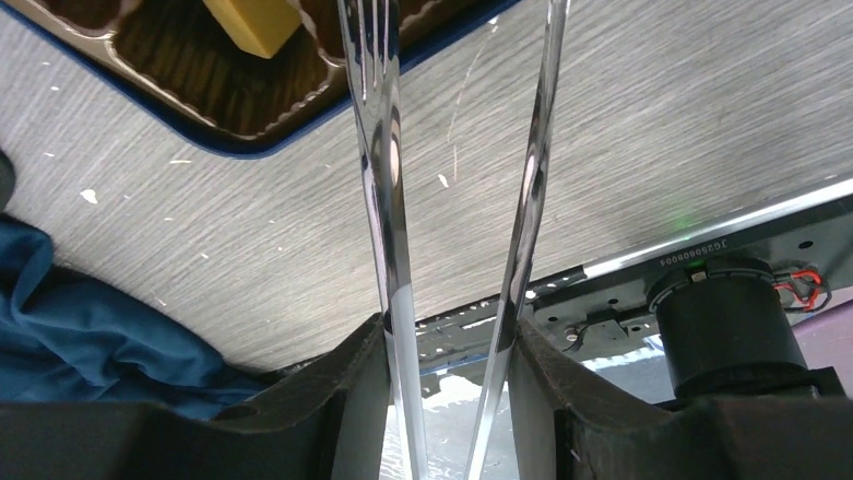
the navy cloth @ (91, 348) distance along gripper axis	8.5 cm
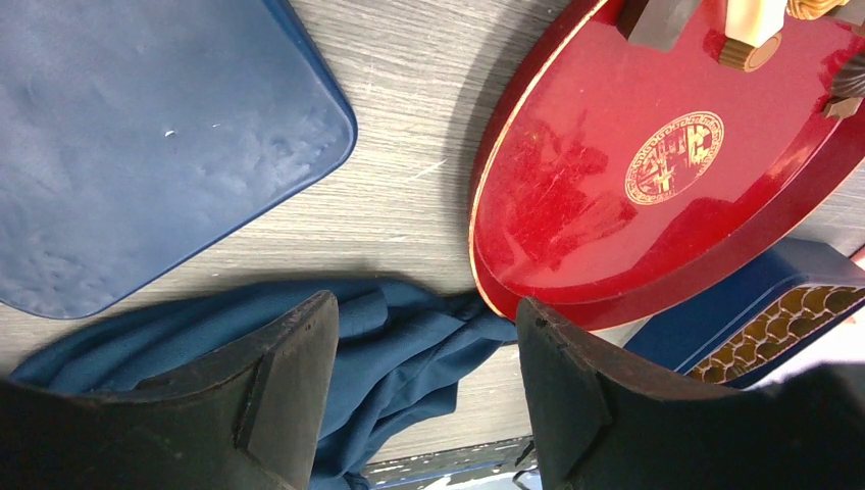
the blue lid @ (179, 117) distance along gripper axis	6.7 cm
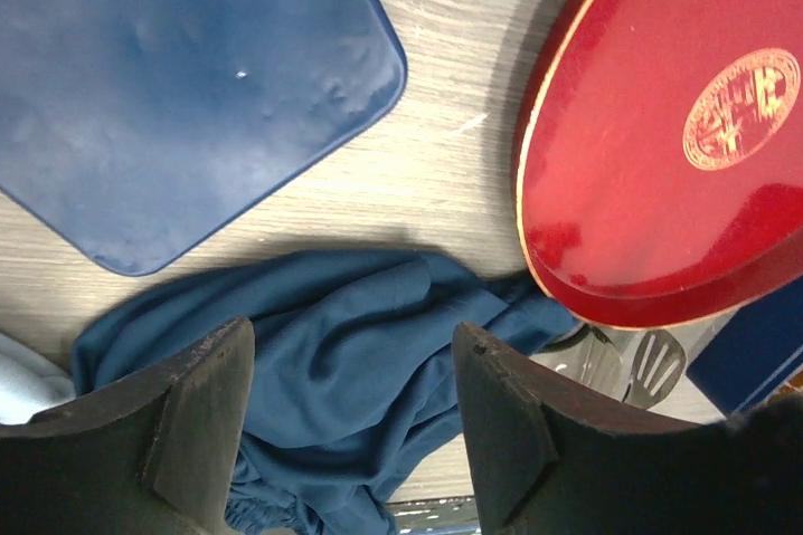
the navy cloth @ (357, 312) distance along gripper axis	7.4 cm
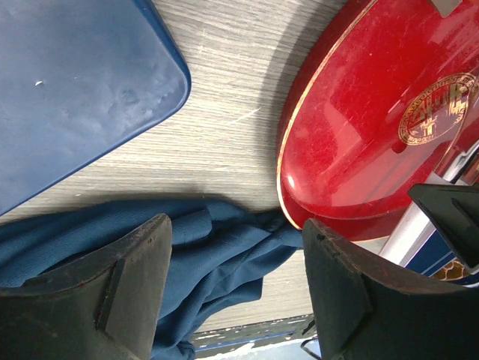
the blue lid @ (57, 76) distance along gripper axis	5.8 cm
